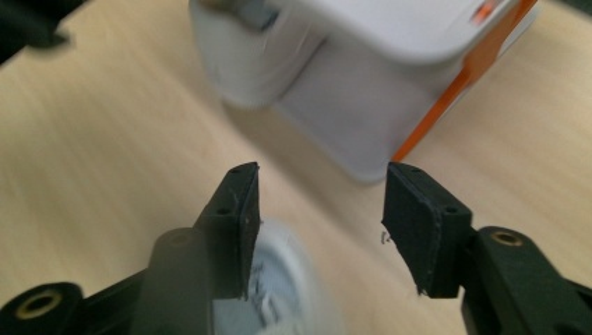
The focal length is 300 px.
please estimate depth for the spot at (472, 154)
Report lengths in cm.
It's 26.9 centimeters away.

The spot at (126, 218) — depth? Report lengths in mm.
Maybe 289 millimeters.

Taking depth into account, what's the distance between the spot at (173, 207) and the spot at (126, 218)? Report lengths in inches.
I'd say 1.9 inches.

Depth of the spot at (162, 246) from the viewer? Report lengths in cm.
It's 6.5 centimeters away.

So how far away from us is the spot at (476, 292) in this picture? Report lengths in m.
Somewhere near 0.067 meters.

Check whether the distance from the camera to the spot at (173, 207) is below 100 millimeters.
no

